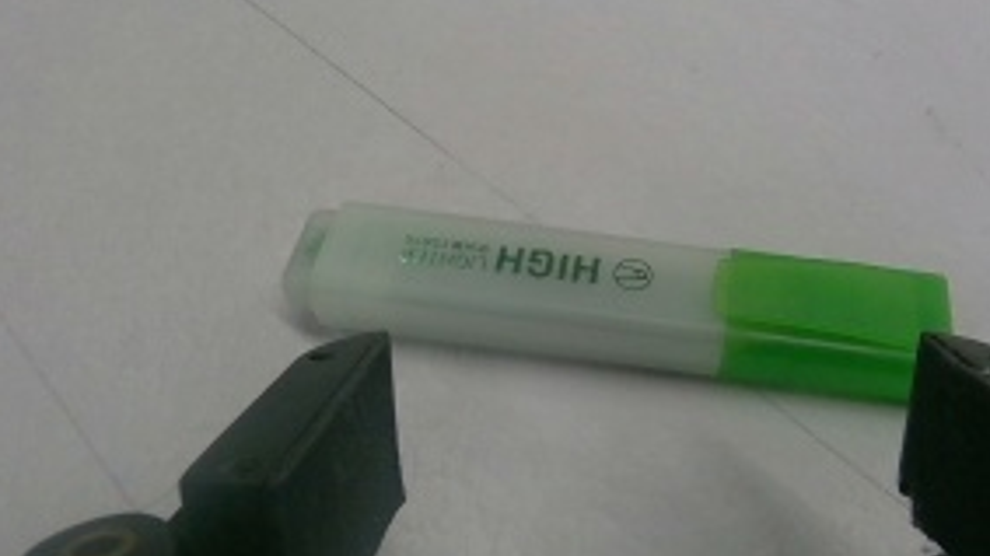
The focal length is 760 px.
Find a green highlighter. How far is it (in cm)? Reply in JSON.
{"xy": [729, 312], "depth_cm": 13.5}
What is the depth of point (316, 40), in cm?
19.7
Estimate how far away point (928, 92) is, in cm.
18.5
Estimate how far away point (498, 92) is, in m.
0.18
